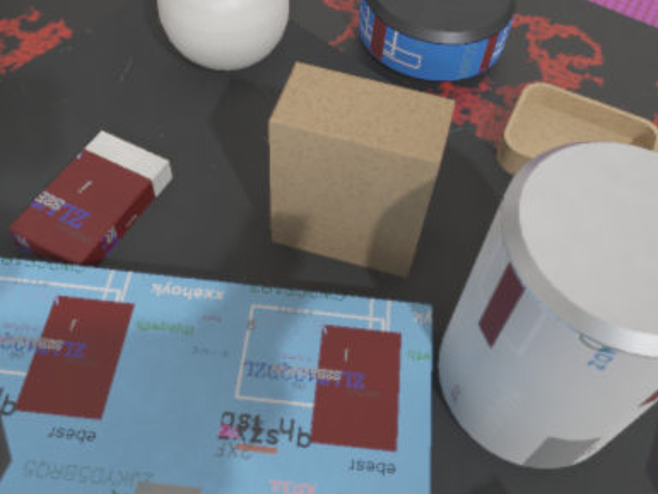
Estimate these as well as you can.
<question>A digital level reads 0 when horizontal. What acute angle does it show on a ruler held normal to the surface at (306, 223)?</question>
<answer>roughly 0 degrees</answer>
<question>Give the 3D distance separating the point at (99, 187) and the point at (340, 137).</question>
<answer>roughly 125 millimeters</answer>
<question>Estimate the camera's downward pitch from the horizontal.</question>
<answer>roughly 57 degrees</answer>
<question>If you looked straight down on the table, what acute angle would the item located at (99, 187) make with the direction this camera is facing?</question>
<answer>roughly 22 degrees</answer>
